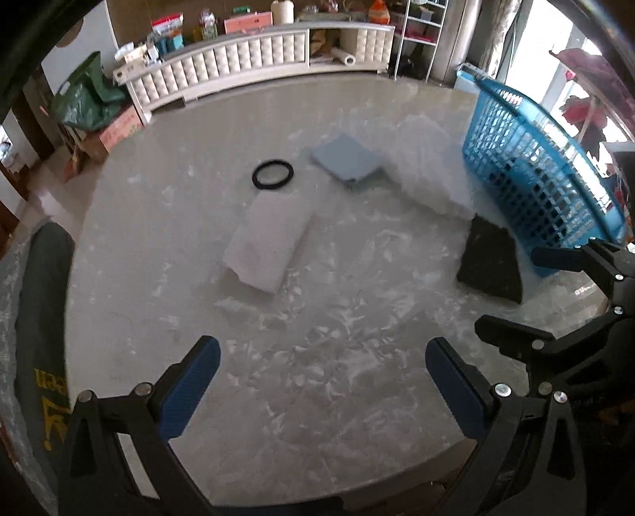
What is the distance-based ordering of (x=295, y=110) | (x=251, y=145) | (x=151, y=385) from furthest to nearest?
(x=295, y=110), (x=251, y=145), (x=151, y=385)

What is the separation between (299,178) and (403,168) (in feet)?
0.37

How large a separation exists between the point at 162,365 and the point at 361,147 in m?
0.32

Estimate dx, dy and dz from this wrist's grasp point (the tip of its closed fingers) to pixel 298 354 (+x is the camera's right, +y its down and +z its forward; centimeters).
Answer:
(-1.7, 3.4, 4.9)

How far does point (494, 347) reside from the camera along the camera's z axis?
17.8 centimetres

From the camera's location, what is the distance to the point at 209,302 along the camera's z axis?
195 millimetres

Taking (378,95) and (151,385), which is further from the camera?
(378,95)

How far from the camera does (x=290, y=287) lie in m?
0.20

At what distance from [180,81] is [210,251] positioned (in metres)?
1.42

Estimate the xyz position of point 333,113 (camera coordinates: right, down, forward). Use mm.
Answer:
(20, -229, 316)

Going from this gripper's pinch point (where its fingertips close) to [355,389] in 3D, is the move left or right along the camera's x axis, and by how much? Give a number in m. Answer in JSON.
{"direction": "right", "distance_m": 0.027}

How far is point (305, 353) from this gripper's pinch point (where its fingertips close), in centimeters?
6.1

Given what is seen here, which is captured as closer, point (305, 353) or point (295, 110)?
point (305, 353)

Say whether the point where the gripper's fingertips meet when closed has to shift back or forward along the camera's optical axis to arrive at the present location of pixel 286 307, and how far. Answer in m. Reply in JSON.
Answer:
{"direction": "forward", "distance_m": 0.065}

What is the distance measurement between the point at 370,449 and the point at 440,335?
0.11 metres

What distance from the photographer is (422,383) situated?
16.8 centimetres

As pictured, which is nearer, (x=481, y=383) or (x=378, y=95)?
(x=481, y=383)

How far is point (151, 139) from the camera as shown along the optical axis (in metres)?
0.30

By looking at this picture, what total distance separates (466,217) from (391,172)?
0.10 m

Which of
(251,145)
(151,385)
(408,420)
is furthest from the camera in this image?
(251,145)

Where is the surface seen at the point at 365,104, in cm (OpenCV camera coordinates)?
(7.4, -26.5, 33.3)

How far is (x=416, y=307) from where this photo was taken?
7.70 inches

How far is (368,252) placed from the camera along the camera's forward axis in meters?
0.22

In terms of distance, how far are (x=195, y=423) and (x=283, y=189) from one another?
0.24 metres

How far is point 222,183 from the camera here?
0.25 m

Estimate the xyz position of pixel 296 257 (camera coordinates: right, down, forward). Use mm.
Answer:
(-21, -7, 213)

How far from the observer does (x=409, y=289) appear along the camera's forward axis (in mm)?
202
